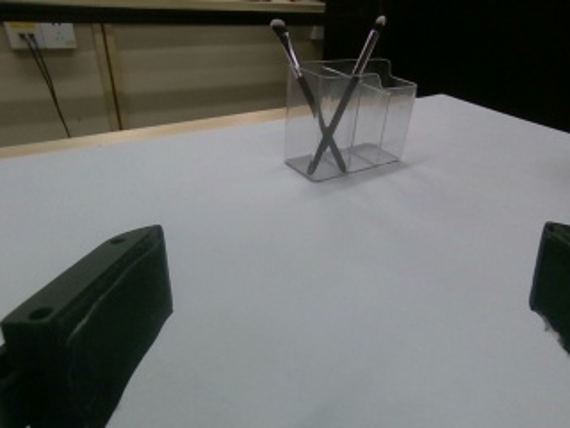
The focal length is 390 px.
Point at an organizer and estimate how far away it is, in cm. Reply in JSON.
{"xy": [362, 102], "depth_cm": 35.8}
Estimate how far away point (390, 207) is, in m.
0.348
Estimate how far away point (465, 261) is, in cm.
28.7
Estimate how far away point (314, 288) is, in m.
0.249
